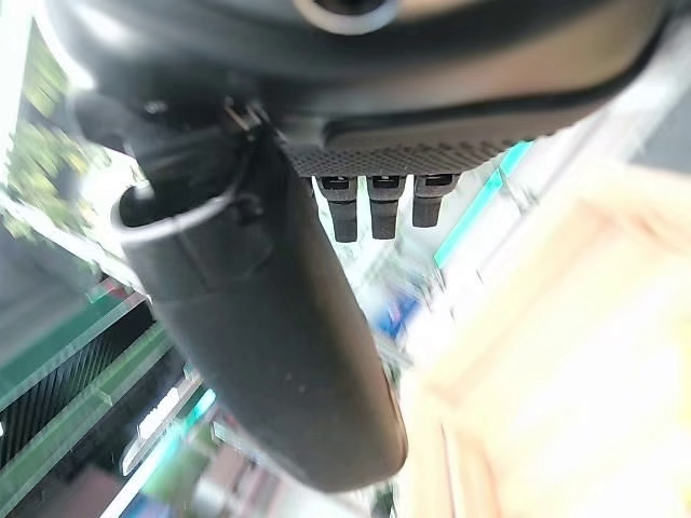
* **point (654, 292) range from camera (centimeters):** 31.1
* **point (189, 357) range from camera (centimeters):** 6.7
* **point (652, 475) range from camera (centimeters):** 24.5
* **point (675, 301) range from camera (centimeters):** 29.0
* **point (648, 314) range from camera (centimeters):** 30.7
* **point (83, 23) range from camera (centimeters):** 4.0
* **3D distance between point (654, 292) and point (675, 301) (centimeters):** 2.2
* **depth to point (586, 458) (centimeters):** 30.3
